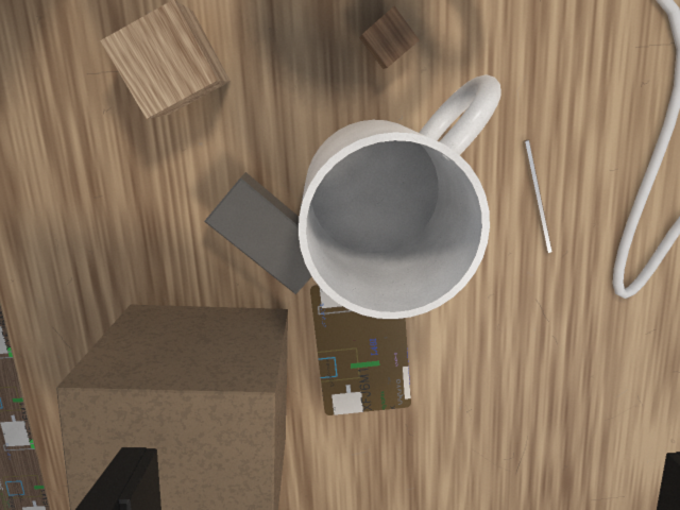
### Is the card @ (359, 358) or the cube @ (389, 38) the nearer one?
The cube

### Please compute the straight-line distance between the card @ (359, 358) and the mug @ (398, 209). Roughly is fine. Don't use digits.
Nine centimetres

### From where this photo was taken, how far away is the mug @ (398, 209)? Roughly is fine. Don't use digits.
Thirty-one centimetres

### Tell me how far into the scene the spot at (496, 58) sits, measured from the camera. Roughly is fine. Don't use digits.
Twenty-nine centimetres

